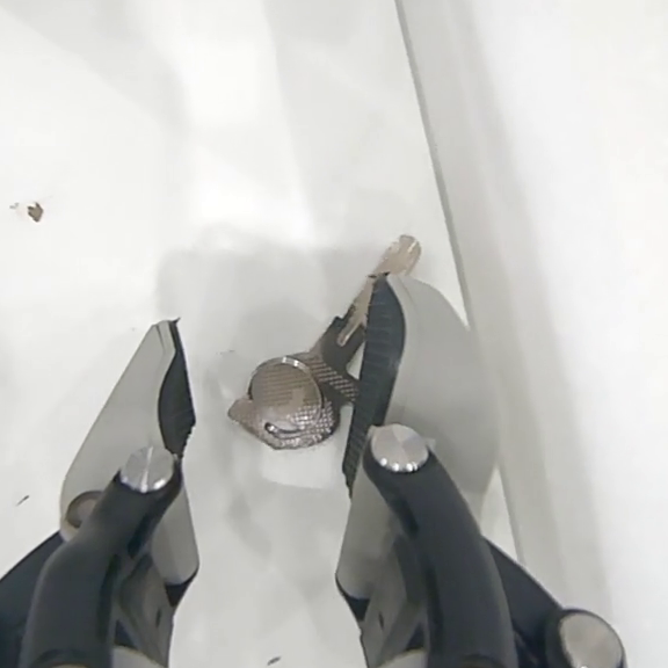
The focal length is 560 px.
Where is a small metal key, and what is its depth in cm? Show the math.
Position in the image: (292, 403)
Opposite edges: (265, 444), (404, 235)
Size in pixels = sqrt((404 - 265)^2 + (444 - 235)^2) = 251 px
Physical size ≈ 6.1 cm
Distance from the camera = focal length * physical size / size in pixels = 560 * 6.1 / 251 = 13.6 cm
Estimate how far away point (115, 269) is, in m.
0.143
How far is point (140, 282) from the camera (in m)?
0.143
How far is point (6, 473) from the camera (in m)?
0.146
